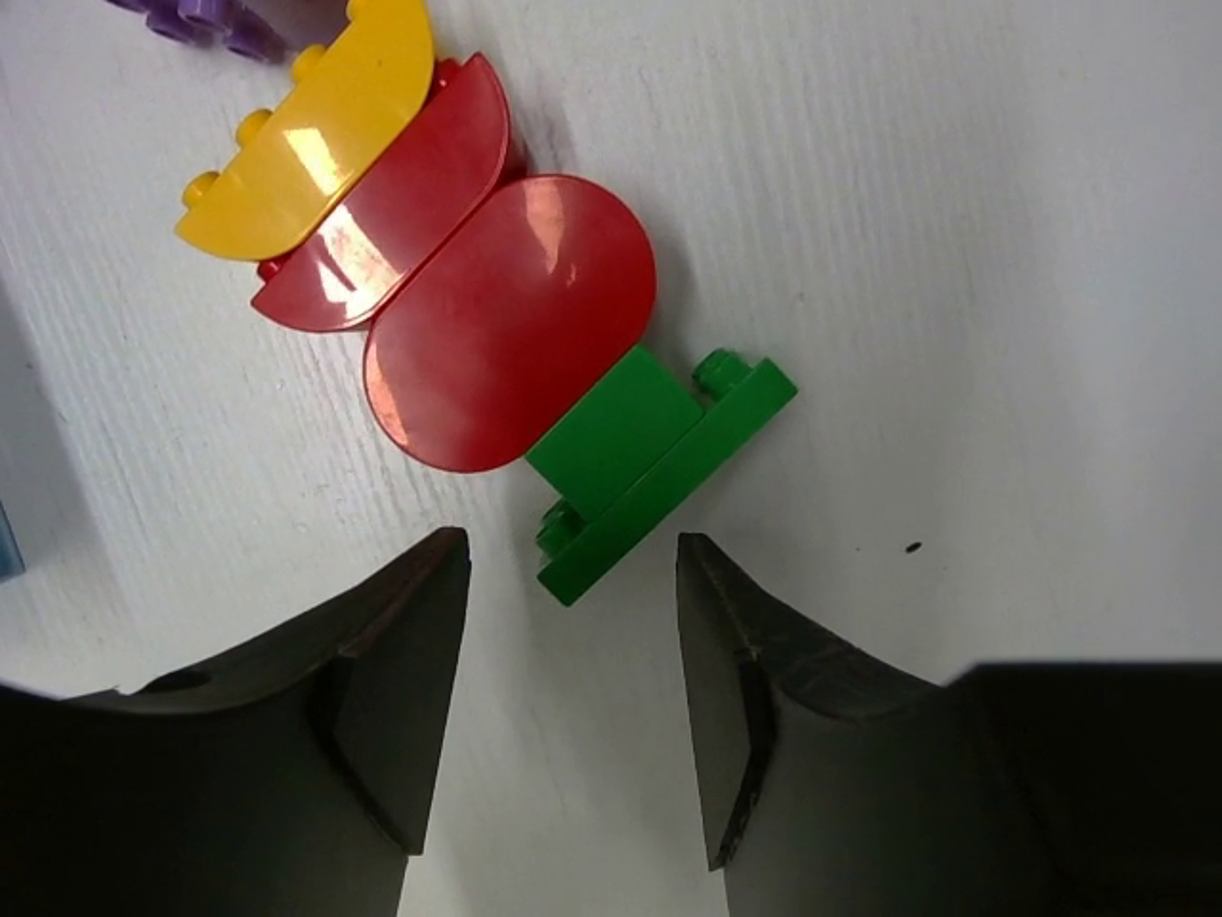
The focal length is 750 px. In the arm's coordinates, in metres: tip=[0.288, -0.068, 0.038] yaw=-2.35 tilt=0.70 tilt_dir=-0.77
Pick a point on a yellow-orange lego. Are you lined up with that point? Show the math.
Yellow-orange lego: at (363, 86)
Spot straight below the gripper: (570, 546)
Gap right in the image ≈ -0.037 m
Gap up in the image ≈ 0.087 m
Image right, in the arm's axes = (cos(yaw), sin(yaw)) = (cos(-2.35), sin(-2.35)) = (-0.703, -0.711)
Image up, in the arm's axes = (-sin(yaw), cos(yaw)) = (0.711, -0.703)
Move = gap right * image right + gap up * image up = -0.037 * (-0.703, -0.711) + 0.087 * (0.711, -0.703) = (0.088, -0.035) m
New position = tip + move = (0.288, -0.068) + (0.088, -0.035) = (0.376, -0.103) m
Length of the move = sqrt(0.088^2 + (-0.035)^2) = 0.095 m
Lined up (within 0.02 m)? 0.095 >= 0.02, so no
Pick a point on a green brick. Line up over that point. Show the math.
Green brick: at (638, 411)
Spot straight below the gripper: (570, 546)
Gap right in the image ≈ 0.014 m
Gap up in the image ≈ 0.027 m
Image right, in the arm's axes = (cos(yaw), sin(yaw)) = (cos(-2.35), sin(-2.35)) = (-0.703, -0.711)
Image up, in the arm's axes = (-sin(yaw), cos(yaw)) = (0.711, -0.703)
Move = gap right * image right + gap up * image up = 0.014 * (-0.703, -0.711) + 0.027 * (0.711, -0.703) = (0.009, -0.029) m
New position = tip + move = (0.288, -0.068) + (0.009, -0.029) = (0.297, -0.097) m
Length of the move = sqrt(0.009^2 + (-0.029)^2) = 0.030 m
Lined up to begin with (within 0.02 m)? 0.030 >= 0.02, so no
